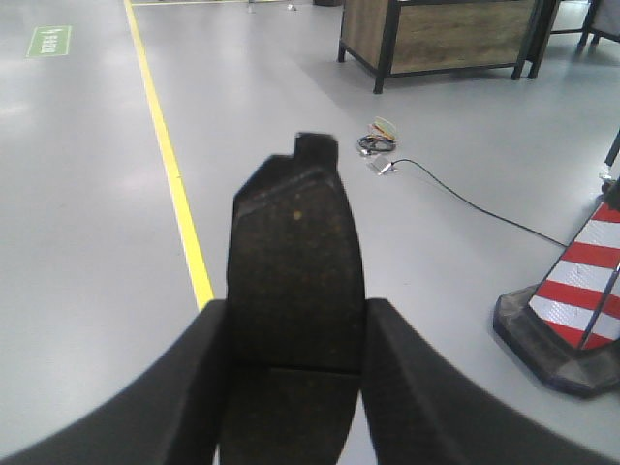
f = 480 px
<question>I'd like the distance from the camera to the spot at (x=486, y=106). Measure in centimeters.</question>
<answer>289.6 centimeters</answer>
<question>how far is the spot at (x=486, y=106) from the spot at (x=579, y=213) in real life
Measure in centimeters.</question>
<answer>109.0 centimeters</answer>
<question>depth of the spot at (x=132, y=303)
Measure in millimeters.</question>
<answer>1484 millimeters</answer>
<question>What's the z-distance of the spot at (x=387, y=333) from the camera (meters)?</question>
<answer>0.103 meters</answer>
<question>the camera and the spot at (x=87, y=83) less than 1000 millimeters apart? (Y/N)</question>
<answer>N</answer>
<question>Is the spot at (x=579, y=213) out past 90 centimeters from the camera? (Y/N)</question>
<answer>Y</answer>
